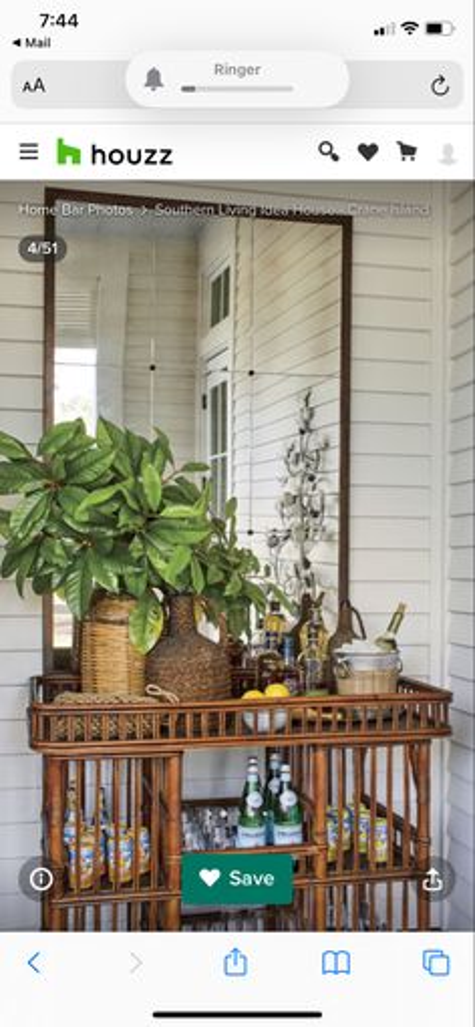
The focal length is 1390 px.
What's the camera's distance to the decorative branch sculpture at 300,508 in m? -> About 4.73 metres.
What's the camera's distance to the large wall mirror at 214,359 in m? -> About 4.60 metres.
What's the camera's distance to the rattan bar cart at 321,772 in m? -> About 4.45 metres.
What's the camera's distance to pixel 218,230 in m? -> About 4.48 metres.
